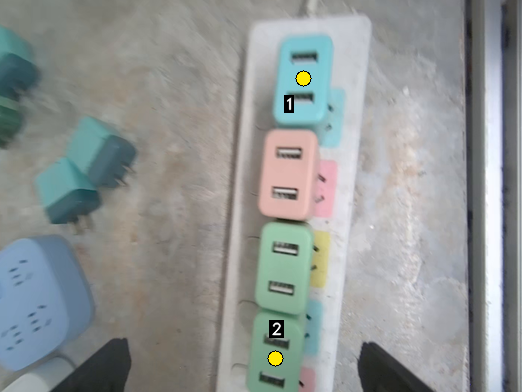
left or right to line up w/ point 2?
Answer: right
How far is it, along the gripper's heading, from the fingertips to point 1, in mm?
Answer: 70
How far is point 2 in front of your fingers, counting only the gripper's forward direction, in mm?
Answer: 17
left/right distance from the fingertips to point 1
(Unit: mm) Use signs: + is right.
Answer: 30
